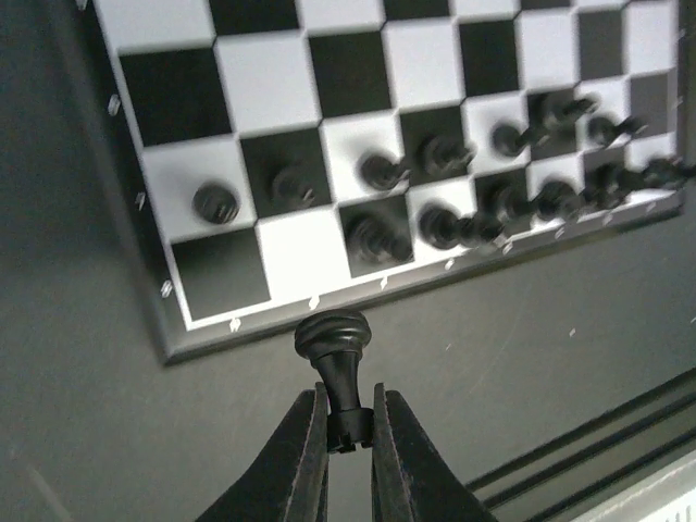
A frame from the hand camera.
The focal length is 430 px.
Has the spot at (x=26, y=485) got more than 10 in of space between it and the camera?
no

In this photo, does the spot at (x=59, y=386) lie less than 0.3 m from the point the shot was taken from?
yes

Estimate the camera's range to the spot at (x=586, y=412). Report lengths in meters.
around 0.263 m

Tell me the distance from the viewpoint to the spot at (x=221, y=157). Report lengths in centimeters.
around 15.0 cm

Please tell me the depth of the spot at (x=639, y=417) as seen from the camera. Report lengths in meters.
around 0.281 m

